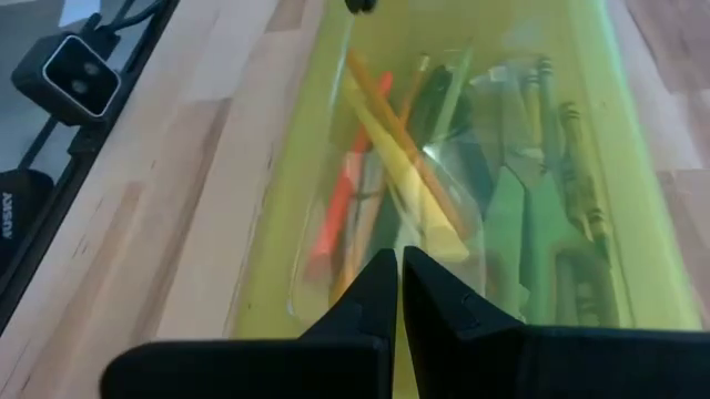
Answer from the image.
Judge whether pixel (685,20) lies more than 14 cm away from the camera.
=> yep
